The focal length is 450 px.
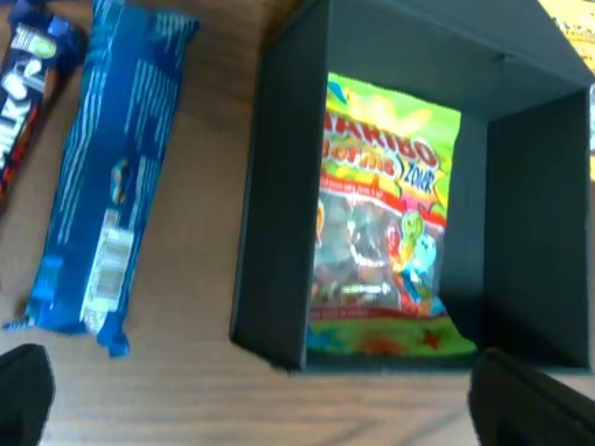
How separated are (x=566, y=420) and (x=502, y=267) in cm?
28.3

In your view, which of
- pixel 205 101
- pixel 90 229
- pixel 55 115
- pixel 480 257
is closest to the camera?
pixel 90 229

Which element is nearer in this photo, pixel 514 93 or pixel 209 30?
pixel 209 30

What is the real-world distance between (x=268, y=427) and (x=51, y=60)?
0.757 ft

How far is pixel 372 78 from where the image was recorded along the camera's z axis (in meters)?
0.298

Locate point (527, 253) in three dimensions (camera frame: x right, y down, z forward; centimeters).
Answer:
(15.6, 2.1, 31.9)

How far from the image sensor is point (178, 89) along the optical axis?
0.226 m

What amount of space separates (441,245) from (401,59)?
12.6 centimetres

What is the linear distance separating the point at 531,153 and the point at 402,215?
11.0cm

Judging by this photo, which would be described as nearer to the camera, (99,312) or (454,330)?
(99,312)

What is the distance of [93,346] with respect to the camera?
22.2cm

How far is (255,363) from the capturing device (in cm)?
26.3

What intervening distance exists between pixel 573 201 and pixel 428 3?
0.157 m

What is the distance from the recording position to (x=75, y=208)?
18.6 centimetres

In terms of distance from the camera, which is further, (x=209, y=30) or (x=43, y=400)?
(x=209, y=30)

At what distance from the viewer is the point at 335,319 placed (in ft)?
0.863

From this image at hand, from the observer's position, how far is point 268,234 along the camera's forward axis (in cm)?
23.4

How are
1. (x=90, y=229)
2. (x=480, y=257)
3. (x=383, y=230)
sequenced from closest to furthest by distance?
(x=90, y=229) → (x=383, y=230) → (x=480, y=257)

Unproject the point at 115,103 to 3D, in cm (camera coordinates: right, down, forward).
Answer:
(-8.4, -5.5, 19.6)

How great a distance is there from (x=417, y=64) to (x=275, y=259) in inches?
6.03

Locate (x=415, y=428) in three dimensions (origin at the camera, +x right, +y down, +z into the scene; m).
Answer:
(0.079, 0.141, 0.313)

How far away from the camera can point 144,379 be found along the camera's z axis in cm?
23.3

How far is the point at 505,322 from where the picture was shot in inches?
12.84
